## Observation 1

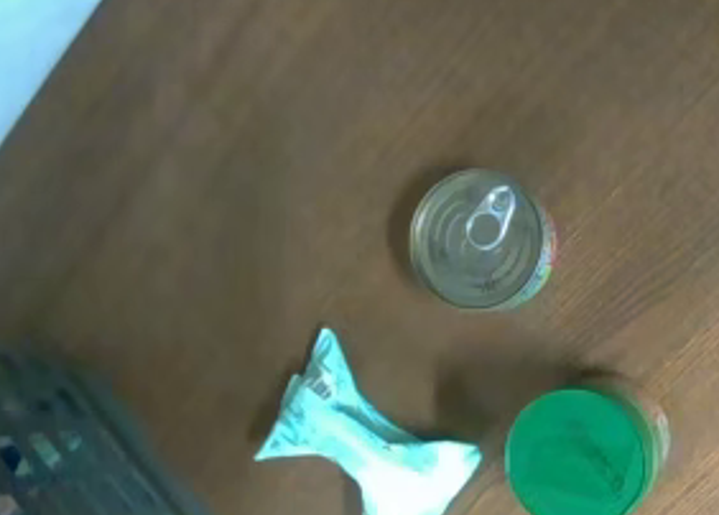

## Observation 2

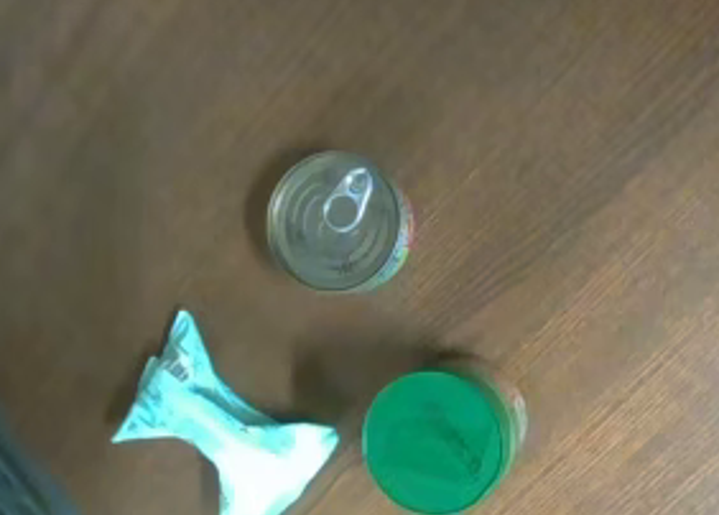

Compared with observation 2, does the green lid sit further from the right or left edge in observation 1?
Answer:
left
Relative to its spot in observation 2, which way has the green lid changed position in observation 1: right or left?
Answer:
right
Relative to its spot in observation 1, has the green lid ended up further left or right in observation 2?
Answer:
left
